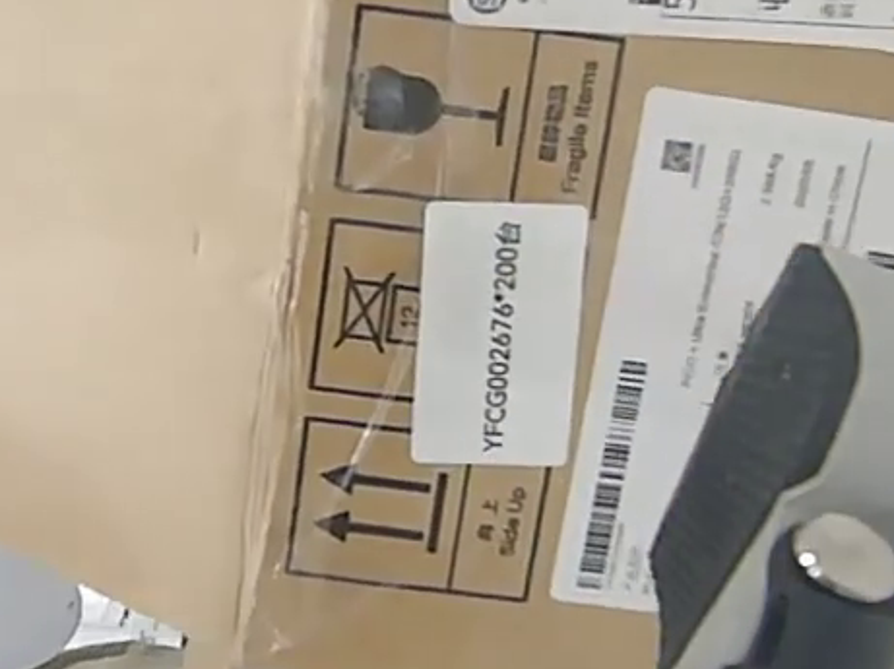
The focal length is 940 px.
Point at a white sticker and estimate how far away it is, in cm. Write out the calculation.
Position in the image: (499, 282)
Edge pixels: (491, 462), (506, 205)
Apparent size = √((506 − 491)² + (462 − 205)²) = 257 px
Physical size ≈ 5.1 cm
Distance from the camera = focal length × physical size ÷ apparent size = 940 × 5.1 ÷ 257 = 18.7 cm
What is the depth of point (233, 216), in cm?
18.2
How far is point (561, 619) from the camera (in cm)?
19.0
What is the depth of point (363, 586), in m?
0.19
